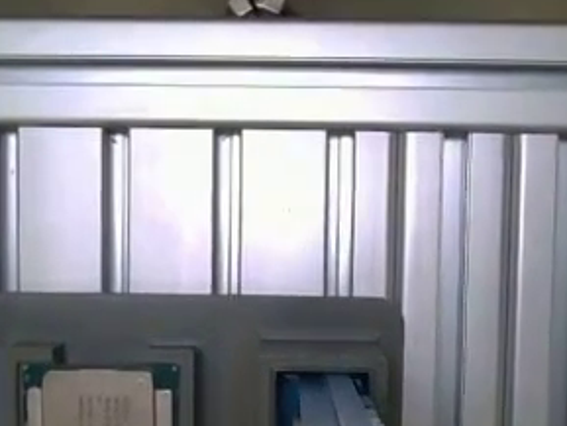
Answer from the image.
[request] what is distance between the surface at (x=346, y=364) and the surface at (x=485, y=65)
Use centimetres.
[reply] Just about 12 centimetres.
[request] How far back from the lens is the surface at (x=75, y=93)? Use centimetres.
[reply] Its depth is about 28 centimetres.
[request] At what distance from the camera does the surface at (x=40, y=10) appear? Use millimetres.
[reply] Approximately 1125 millimetres.
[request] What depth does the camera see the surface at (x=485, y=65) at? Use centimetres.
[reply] Estimated at 28 centimetres.
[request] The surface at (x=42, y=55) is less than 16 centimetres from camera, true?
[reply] Nope
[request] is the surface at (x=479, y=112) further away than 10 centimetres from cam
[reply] Yep
